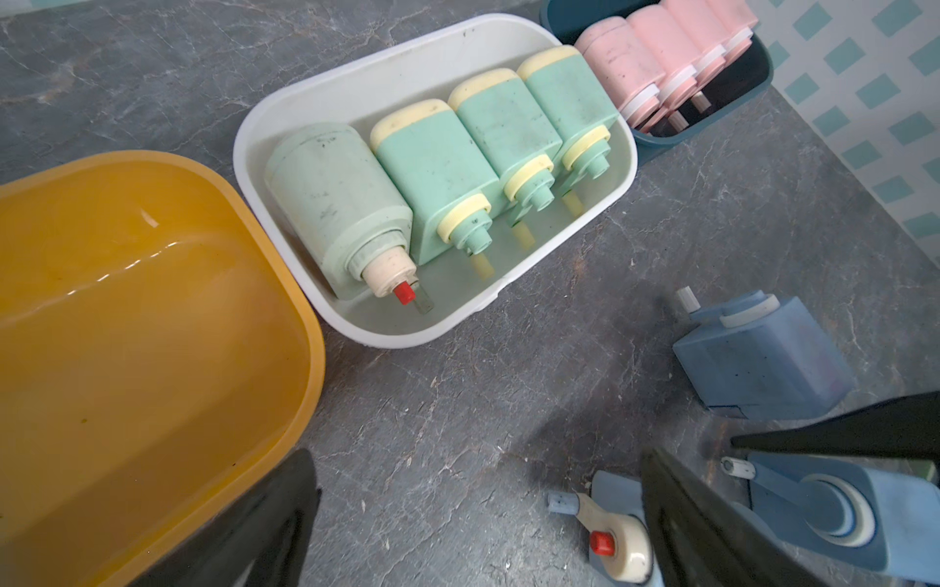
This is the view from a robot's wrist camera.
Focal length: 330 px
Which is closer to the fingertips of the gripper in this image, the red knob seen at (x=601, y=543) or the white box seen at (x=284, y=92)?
The red knob.
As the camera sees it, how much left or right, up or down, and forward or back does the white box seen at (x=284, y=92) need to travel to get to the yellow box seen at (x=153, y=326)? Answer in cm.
7.9cm to the left, 12.9cm down, 0.1cm forward.
